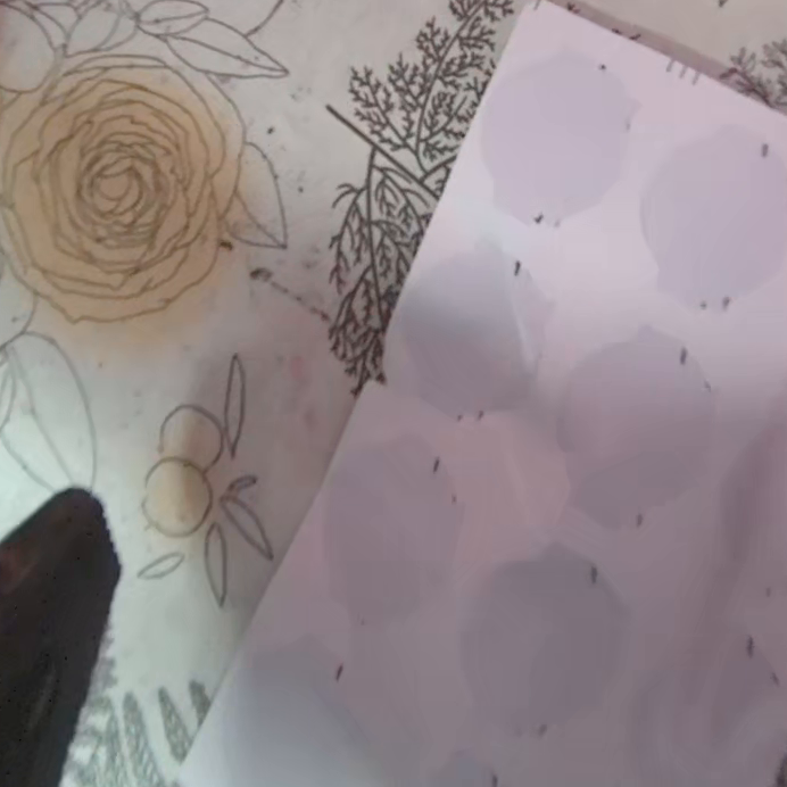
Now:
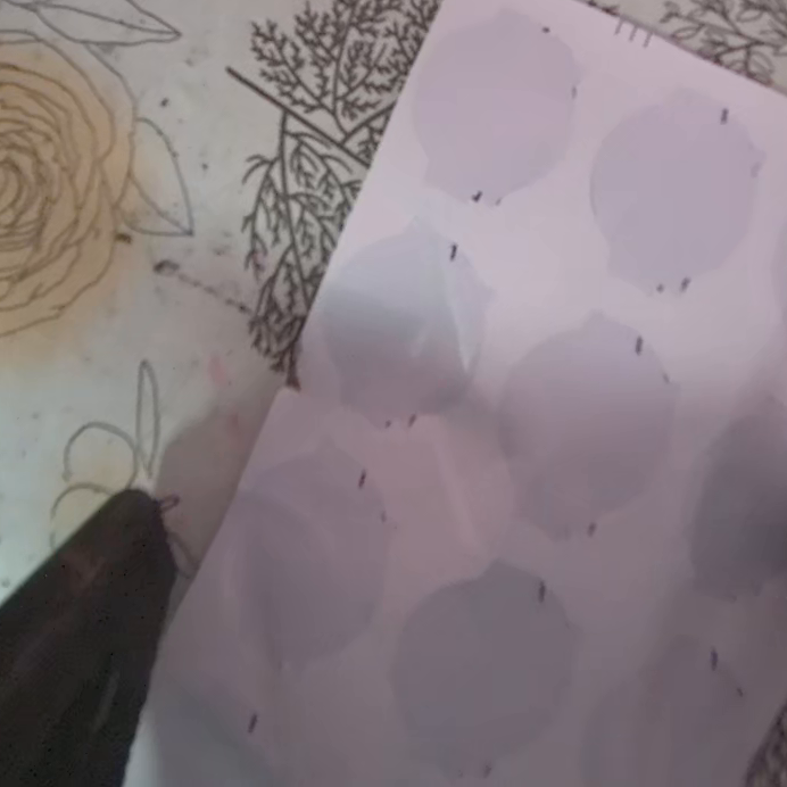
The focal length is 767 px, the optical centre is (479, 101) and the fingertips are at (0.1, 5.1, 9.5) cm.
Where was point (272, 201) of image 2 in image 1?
[357, 225]
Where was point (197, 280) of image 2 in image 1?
[286, 288]
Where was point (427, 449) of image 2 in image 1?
[493, 441]
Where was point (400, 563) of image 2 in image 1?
[469, 541]
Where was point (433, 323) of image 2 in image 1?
[499, 330]
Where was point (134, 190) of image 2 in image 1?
[238, 204]
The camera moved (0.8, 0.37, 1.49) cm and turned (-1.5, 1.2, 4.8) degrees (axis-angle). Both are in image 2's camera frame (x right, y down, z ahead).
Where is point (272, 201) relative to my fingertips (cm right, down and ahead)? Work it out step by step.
In image 1: (357, 225)
Lens distortion: small
With the camera's turn undone = (357, 225) rotated by (1.5, -1.2, -4.8) degrees = (351, 215)
Disparity in x = 351 − 272 = 79 px
Pixels from centre = 351 − 479 = -128 px
Depth = (focal length × move right − pixels from centre × move ahead) ÷ disparity = (767 × 0.8 − (-128) × 1.49) ÷ 79 = (613.6 − (-190.72)) ÷ 79 = 804.32 ÷ 79 = 10.2 cm
Right of the camera = (x − centre x) × depth ÷ focal length = (272 − 479) × 10.2 ÷ 767 = -2.8 cm
Down from the camera = (y − centre y) × depth ÷ focal length = (201 − 101) × 10.2 ÷ 767 = 1.3 cm
Offset = (right, down, depth) − fingertips = (-2.8, 1.3, 10.2) − (0.1, 5.1, 9.5) = (-2.9, -3.8, 0.7) cm
Between the fingers? no
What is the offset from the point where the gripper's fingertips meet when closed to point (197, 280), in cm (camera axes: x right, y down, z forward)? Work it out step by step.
In image 1: (286, 288)
Lens distortion: small
With the camera's turn undone = (286, 288) rotated by (1.5, -1.2, -4.8) degrees = (286, 284)
Disparity in x = 286 − 197 = 89 px
Pixels from centre = 286 − 479 = -193 px
Depth = (focal length × move right − pixels from centre × move ahead) ÷ disparity = (767 × 0.8 − (-193) × 1.49) ÷ 89 = (613.6 − (-287.57)) ÷ 89 = 901.17 ÷ 89 = 10.1 cm
Right of the camera ≈ -3.7 cm
Down from the camera ≈ 2.2 cm
Offset = (right, down, depth) − fingertips = (-3.7, 2.2, 10.1) − (0.1, 5.1, 9.5) = (-3.8, -2.9, 0.6) cm
Between the fingers? no
